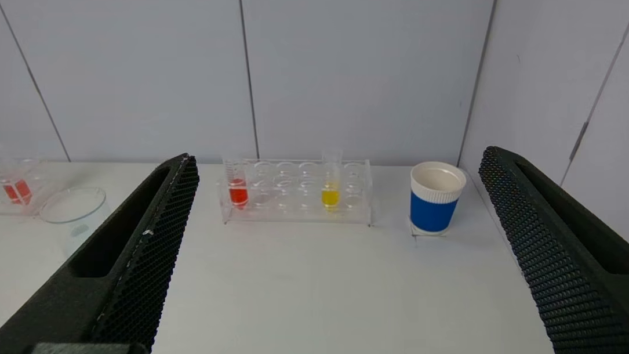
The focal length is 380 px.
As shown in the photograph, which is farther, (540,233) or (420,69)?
(420,69)

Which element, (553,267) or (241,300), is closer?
(553,267)

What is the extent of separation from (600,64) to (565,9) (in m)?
0.09

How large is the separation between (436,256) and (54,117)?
734 millimetres

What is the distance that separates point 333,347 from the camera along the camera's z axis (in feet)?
1.39

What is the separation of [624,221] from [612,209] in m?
0.02

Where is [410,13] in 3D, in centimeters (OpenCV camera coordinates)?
(15.1, -25.7, 59.6)

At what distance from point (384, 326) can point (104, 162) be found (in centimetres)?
63.6

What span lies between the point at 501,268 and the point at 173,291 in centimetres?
44.2

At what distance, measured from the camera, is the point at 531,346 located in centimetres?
42.2

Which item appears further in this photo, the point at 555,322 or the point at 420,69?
the point at 420,69

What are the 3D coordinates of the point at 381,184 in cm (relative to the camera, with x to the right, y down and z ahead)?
(12.0, 1.3, 68.0)

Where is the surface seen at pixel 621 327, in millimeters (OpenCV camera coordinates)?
(55, 27, 68)

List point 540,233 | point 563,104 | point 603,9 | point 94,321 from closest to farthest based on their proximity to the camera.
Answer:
point 94,321 → point 540,233 → point 603,9 → point 563,104

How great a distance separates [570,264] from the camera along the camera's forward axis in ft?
0.27

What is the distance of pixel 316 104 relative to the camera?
2.251 feet

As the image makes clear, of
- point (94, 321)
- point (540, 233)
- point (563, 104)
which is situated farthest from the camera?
point (563, 104)

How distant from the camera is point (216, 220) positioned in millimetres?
607

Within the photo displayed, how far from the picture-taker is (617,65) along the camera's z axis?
0.35 metres

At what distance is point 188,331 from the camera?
44.4cm

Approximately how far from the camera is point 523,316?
0.45m

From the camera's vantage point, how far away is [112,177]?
2.350 feet

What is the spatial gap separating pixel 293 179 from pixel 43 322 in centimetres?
62.7
